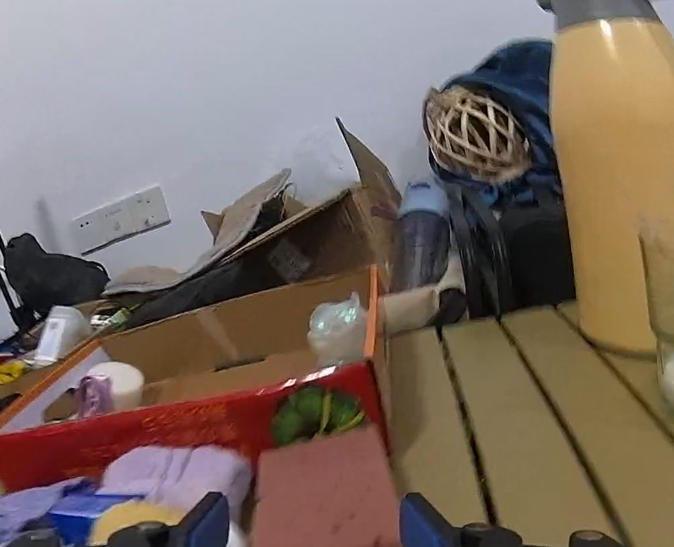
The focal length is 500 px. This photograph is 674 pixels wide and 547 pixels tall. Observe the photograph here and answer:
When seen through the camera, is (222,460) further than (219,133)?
No

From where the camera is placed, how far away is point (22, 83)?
101.8 cm

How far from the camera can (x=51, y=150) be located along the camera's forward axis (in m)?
1.057

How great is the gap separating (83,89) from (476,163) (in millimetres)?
870

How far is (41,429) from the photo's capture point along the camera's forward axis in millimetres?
304

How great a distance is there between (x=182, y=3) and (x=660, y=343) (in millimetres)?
1090

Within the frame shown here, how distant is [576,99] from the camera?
31.9 centimetres

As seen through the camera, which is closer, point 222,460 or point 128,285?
point 222,460

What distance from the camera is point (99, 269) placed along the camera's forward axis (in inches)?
38.06

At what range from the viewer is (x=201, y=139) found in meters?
1.035

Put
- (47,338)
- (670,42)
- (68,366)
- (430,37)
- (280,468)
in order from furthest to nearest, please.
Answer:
(430,37), (47,338), (68,366), (670,42), (280,468)

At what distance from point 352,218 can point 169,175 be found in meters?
0.574

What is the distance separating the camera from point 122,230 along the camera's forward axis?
1093mm

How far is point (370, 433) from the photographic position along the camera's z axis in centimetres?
26.6

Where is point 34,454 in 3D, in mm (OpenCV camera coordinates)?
(-225, 123, 306)

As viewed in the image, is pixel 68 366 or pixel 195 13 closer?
pixel 68 366

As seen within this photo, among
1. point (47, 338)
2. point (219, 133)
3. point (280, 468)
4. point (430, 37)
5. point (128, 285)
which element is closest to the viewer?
point (280, 468)

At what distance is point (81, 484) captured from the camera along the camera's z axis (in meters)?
0.269

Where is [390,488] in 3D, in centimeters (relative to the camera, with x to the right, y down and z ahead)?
(2.5, 9.7, 21.4)

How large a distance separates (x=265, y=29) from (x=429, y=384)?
2.875ft

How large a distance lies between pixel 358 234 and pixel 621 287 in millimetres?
378

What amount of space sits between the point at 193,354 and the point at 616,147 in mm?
444

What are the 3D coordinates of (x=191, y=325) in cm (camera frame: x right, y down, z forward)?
(-15.3, 5.2, 51.4)
